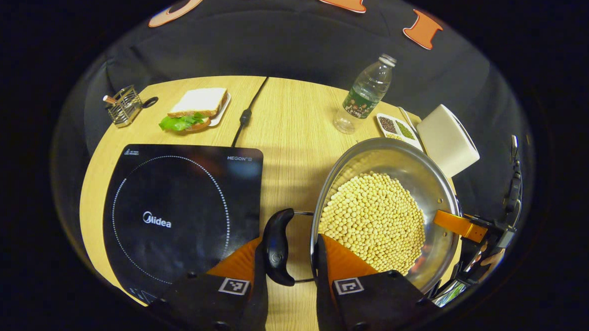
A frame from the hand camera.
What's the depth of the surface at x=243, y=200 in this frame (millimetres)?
179 mm
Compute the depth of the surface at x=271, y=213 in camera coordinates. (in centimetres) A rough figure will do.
22 cm
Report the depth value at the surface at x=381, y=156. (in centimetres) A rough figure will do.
21 cm
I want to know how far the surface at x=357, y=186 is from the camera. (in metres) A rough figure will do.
0.21 m
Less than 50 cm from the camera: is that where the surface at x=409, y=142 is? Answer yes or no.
yes
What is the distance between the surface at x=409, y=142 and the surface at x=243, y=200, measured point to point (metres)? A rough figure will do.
0.44 m
